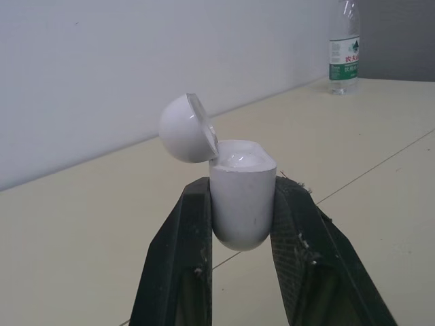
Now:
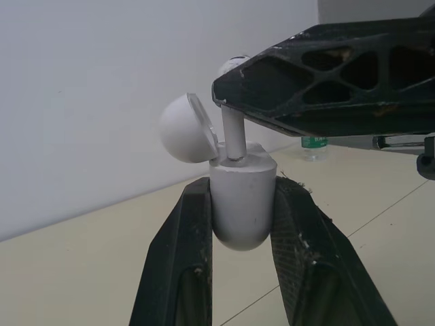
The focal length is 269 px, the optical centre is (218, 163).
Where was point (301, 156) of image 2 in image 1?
[327, 90]
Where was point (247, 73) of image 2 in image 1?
moved
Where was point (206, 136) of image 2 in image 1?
moved
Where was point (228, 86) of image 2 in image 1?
moved
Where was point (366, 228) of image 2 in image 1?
[400, 160]
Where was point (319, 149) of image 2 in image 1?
[348, 81]
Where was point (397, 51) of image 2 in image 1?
moved
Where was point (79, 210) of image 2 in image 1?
[100, 150]
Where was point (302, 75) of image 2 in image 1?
moved
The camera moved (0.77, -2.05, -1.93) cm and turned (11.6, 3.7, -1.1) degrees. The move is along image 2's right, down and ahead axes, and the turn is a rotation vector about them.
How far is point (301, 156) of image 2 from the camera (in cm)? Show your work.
Same point in image 1: (327, 90)
Lens distortion: small
Without the rotation = (327, 90) rotated by (-11.6, -3.7, 1.1) degrees = (305, 149)
Parallax in y = 149 - 156 = -7 px, too small to triangulate
Depth: about 76.4 cm
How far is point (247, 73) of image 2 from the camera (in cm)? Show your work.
Same point in image 1: it moved, so can't triangulate
Depth: about 6.8 cm
